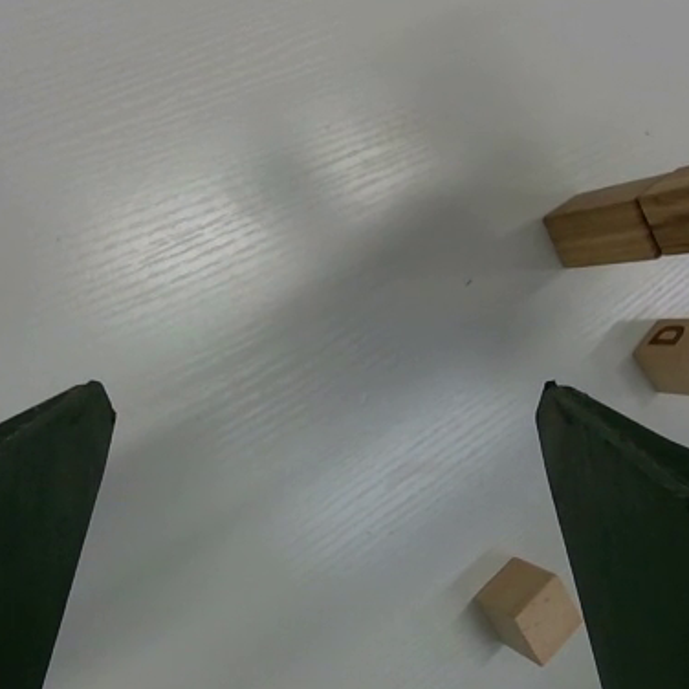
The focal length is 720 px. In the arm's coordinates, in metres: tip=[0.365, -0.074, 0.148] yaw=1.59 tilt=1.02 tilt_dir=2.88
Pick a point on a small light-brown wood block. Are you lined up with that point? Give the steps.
Small light-brown wood block: pixel (532, 609)
Spot straight below the gripper: (183, 388)
Gap right in the image ≈ 0.150 m
Gap up in the image ≈ -0.100 m
Image right, in the arm's axes = (cos(yaw), sin(yaw)) = (cos(1.59), sin(1.59)) = (-0.019, 1.000)
Image up, in the arm's axes = (-sin(yaw), cos(yaw)) = (-1.000, -0.019)
Move = gap right * image right + gap up * image up = 0.150 * (-0.019, 1.000) + (-0.100) * (-1.000, -0.019) = (0.097, 0.152) m
Goal = tip + move = (0.365, -0.074) + (0.097, 0.152) = (0.462, 0.078) m
Distance to move = sqrt(0.097^2 + 0.152^2) = 0.180 m
Lined up (within 0.02 m)? 0.180 >= 0.02, so no
